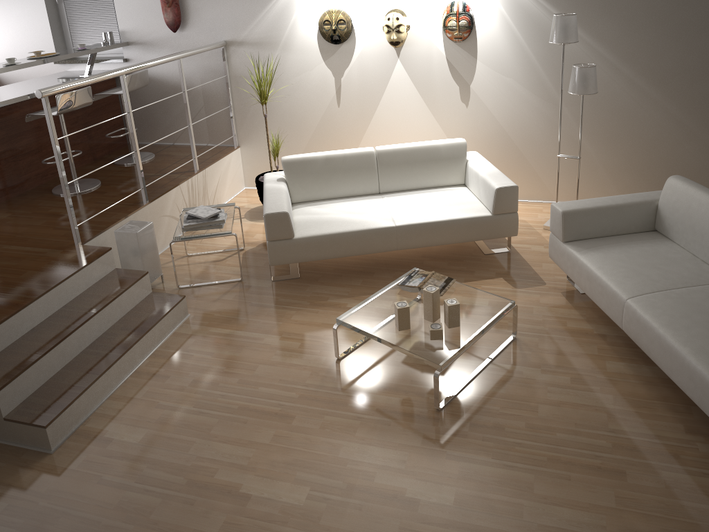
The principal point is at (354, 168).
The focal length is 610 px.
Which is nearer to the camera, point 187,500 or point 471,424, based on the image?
point 187,500

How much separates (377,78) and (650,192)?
2495 mm

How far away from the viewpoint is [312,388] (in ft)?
10.4

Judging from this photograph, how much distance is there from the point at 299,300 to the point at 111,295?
1174mm

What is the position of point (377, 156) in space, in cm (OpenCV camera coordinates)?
(17, -10, 471)

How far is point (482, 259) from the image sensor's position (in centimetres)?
443

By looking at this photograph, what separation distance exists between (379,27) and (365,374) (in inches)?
122

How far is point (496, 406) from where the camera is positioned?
117 inches

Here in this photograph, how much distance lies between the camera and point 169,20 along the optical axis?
5.79m

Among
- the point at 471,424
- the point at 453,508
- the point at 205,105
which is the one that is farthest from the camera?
the point at 205,105

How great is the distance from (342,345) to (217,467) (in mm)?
1029

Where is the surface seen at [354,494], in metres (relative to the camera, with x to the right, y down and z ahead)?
(0.00, 1.36, 2.53)

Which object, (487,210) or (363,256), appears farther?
(363,256)

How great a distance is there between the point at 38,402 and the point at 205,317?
1.12 m

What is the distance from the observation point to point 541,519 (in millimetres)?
2361

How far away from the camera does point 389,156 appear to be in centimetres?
471

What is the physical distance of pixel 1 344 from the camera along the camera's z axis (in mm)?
3170

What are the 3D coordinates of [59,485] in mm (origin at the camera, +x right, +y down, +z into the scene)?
(-1305, 1397, 2679)

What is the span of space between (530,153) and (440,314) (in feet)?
7.91

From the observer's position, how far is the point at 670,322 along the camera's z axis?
2.87m

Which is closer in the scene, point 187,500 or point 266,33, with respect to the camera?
point 187,500

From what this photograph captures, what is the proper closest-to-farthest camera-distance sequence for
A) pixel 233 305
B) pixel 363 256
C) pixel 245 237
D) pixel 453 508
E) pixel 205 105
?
pixel 453 508 < pixel 233 305 < pixel 363 256 < pixel 245 237 < pixel 205 105

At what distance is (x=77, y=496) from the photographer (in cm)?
261
